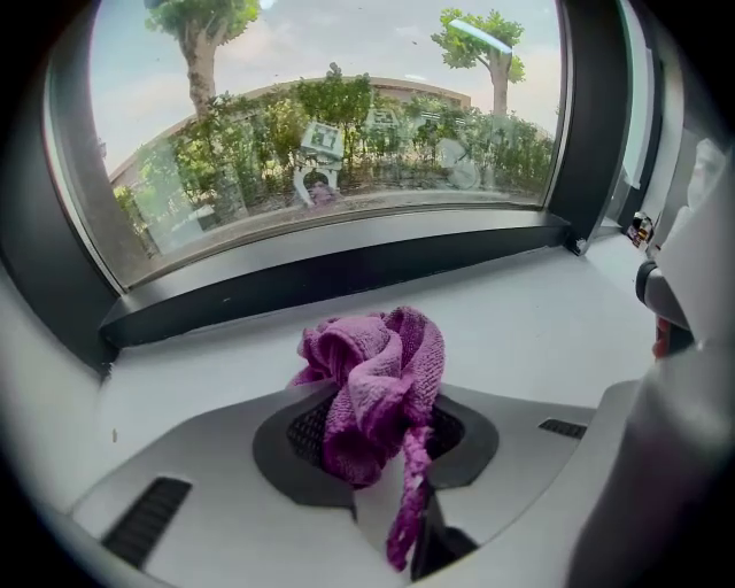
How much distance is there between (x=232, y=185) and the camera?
0.149 m

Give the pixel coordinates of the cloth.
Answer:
[374, 385]

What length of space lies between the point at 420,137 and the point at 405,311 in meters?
0.219

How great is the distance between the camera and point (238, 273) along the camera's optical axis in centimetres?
13.0

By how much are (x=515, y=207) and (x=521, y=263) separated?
137 millimetres

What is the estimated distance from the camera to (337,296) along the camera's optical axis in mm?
175

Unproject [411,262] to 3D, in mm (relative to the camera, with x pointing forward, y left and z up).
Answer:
(174, -43, 32)

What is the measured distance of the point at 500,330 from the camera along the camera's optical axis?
0.140 m

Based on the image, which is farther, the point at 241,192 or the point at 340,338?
the point at 241,192

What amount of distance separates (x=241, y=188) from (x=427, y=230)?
0.706 ft

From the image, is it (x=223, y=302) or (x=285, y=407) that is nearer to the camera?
(x=285, y=407)

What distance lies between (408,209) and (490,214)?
0.427 feet

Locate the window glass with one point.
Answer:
(333, 126)

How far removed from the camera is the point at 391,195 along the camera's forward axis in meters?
0.207

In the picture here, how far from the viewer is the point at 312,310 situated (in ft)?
0.540

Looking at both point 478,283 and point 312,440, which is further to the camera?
point 478,283

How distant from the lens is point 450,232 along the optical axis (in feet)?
0.543

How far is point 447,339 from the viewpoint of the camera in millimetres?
139

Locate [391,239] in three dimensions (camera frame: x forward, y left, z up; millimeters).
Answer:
(155, -20, 50)
